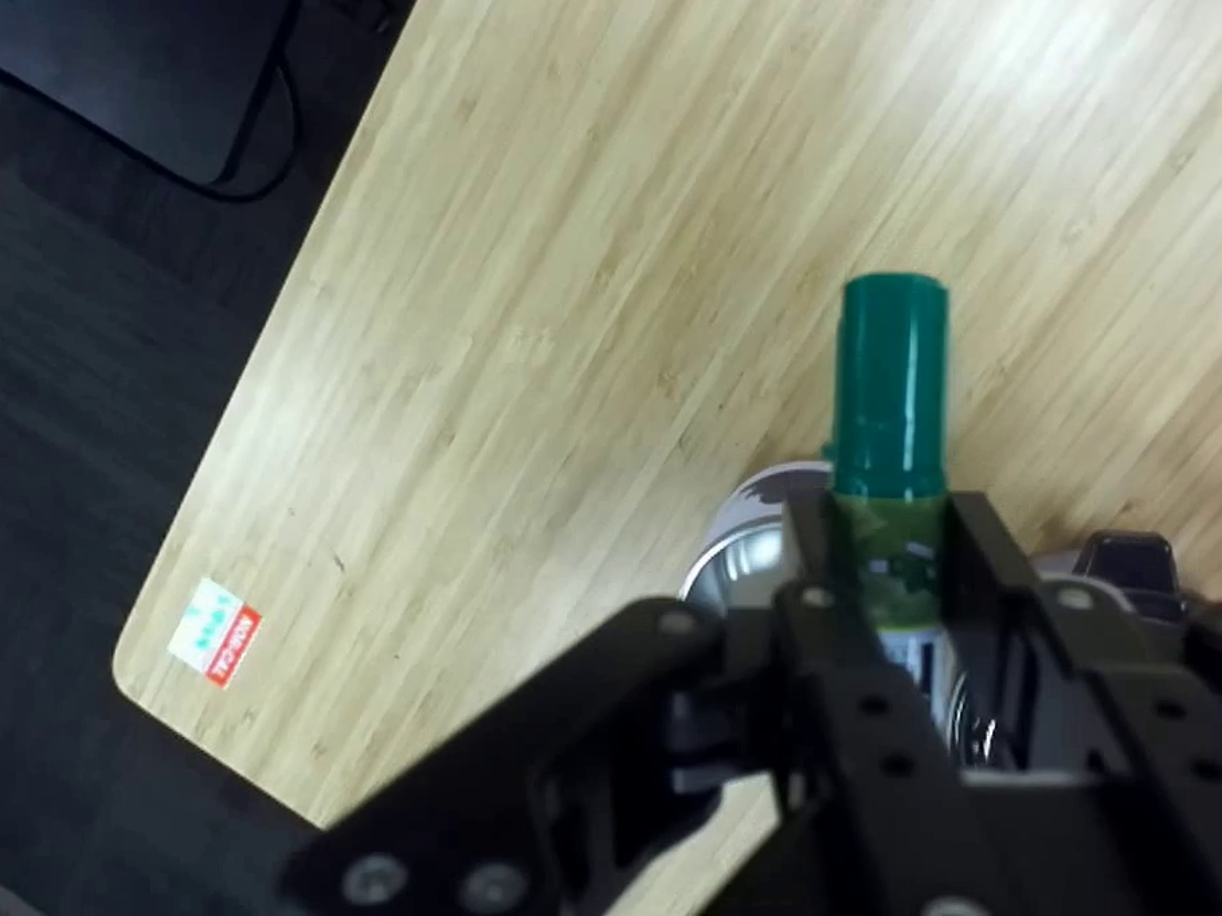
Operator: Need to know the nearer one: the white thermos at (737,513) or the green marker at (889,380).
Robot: The green marker, I think.
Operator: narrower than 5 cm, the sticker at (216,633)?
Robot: yes
